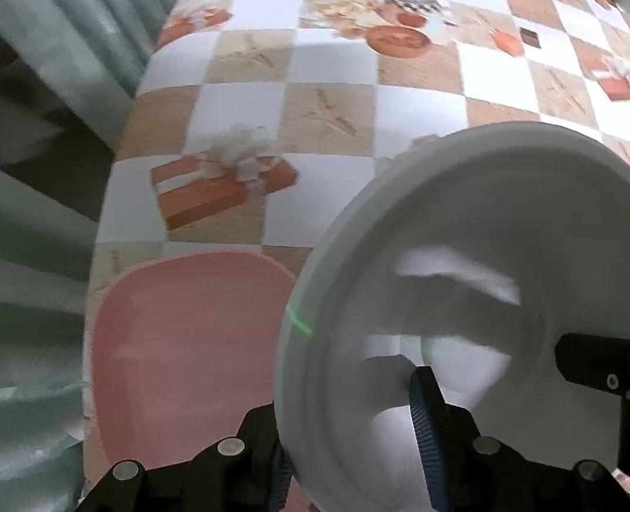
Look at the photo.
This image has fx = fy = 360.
Q: How far apart are the white plate at (483, 310) and the pink plate at (185, 345) in real space, point to point in centimetres?
A: Going straight from the white plate at (483, 310) to the pink plate at (185, 345) covers 16.6 cm.
Q: Is the point at (149, 319) farther from the camera than the white plate at (483, 310), or is it the other way around?
A: In terms of distance to the camera, between the point at (149, 319) and the white plate at (483, 310) the larger belongs to the point at (149, 319).
Q: Camera distance of the point at (217, 56) in centimetres?
A: Looking through the camera, the point at (217, 56) is about 25.4 cm away.
